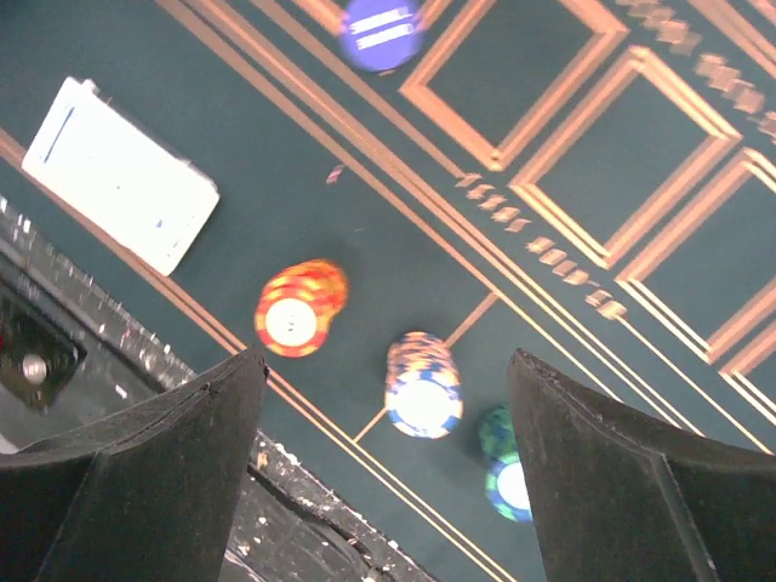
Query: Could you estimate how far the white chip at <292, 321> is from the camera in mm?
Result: 265
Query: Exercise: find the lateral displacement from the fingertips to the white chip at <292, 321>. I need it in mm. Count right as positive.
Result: -52
